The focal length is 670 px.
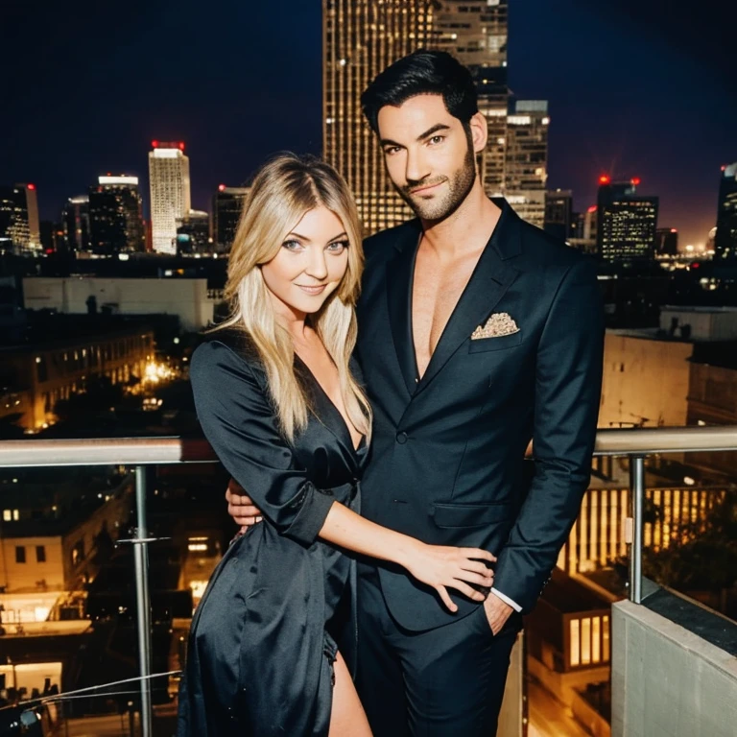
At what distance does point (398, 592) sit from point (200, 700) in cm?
58

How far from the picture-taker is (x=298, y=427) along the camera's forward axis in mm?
1730

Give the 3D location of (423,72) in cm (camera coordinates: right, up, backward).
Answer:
(15, 82, -186)

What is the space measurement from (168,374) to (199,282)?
10411 mm

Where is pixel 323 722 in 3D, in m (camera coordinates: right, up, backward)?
(-0.12, -0.93, -1.75)

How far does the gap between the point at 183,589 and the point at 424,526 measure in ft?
8.47

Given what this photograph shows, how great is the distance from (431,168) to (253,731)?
1571 mm

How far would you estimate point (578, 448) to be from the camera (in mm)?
1706

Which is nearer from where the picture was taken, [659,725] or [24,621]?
[659,725]

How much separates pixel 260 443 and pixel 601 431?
3.82 feet

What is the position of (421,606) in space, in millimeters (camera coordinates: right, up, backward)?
(141, -627, -1759)

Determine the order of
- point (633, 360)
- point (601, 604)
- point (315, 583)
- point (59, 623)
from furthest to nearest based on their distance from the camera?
1. point (633, 360)
2. point (59, 623)
3. point (601, 604)
4. point (315, 583)

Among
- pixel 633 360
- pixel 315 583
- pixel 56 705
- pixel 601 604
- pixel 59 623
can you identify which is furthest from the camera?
pixel 633 360

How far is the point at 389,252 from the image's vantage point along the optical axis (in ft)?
6.97

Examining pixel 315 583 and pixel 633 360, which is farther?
pixel 633 360

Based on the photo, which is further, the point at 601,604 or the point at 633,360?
the point at 633,360

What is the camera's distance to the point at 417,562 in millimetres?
1654

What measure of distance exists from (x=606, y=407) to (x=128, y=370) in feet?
127

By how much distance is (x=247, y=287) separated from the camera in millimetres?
1896

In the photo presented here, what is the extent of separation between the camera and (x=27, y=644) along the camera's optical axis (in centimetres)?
283

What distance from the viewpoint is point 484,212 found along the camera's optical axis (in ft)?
6.48

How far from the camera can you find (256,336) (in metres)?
1.79

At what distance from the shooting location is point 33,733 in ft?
6.64
